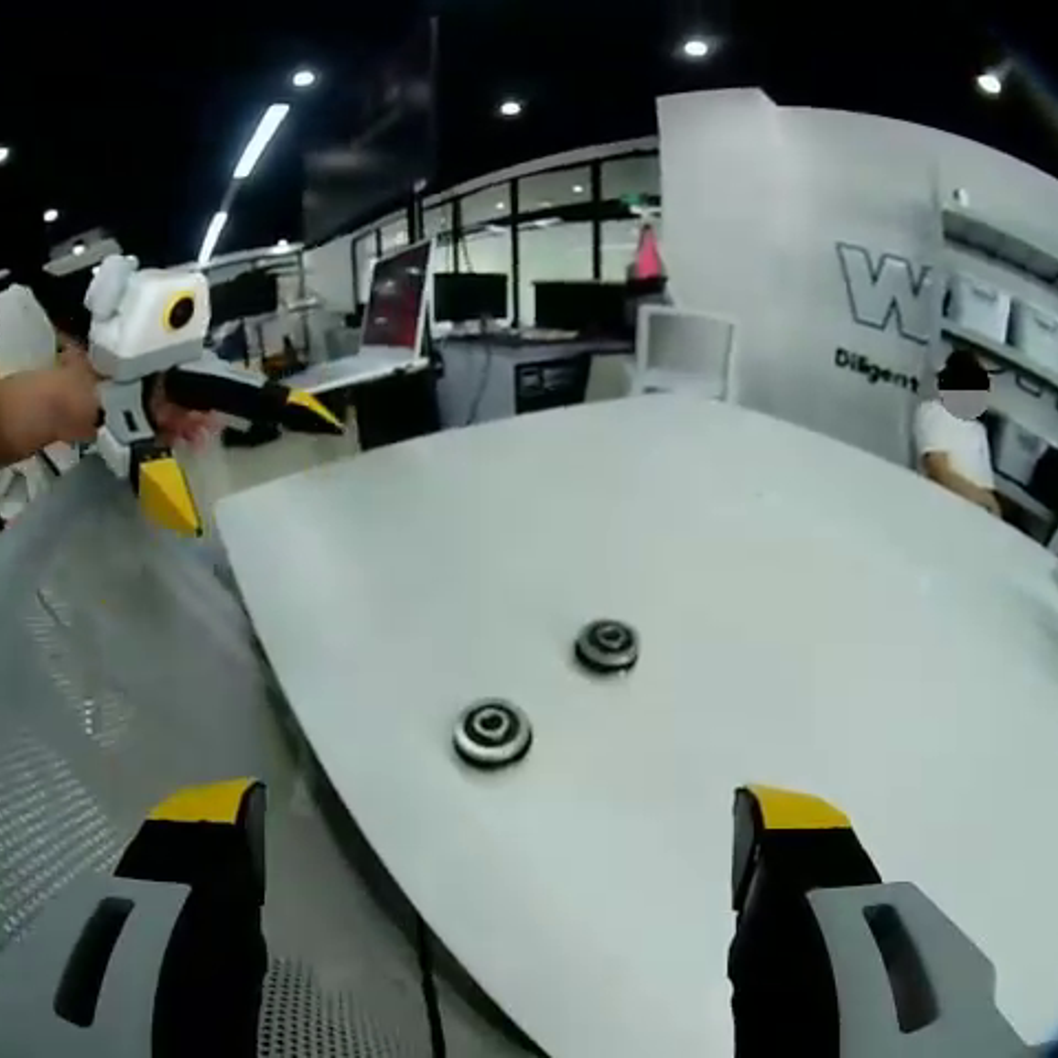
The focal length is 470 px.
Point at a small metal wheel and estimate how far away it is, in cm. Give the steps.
Pixel: (490, 732)
Opposite edges: (455, 733), (532, 733)
Span in the image = 532 - 455 = 77 px
True span ≈ 4.1 cm
Depth = focal length * true span / span in the image = 470 * 4.1 / 77 = 25.0 cm
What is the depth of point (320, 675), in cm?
29.5
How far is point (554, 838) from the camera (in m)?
0.200
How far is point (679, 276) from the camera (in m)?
2.062
